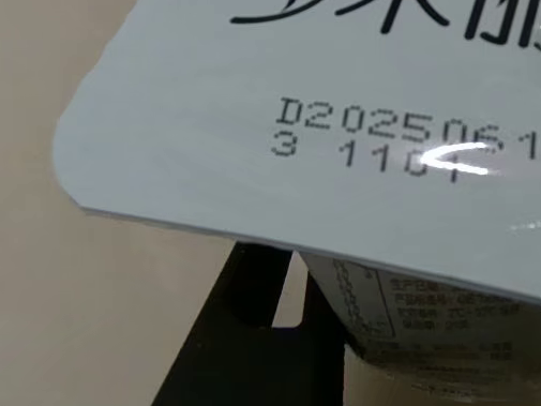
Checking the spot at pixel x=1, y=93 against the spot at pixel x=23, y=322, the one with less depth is the spot at pixel x=23, y=322.
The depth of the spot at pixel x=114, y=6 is 7.2 in.
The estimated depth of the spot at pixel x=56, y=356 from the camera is 5.5 in.
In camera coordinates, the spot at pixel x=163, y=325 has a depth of 5.5 in.
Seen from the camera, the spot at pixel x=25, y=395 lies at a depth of 5.3 in.
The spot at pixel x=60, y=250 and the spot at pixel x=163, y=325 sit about 1.1 in from each other.
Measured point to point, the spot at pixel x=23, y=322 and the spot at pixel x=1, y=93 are 2.3 in apart.
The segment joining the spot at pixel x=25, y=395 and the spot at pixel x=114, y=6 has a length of 3.8 in.
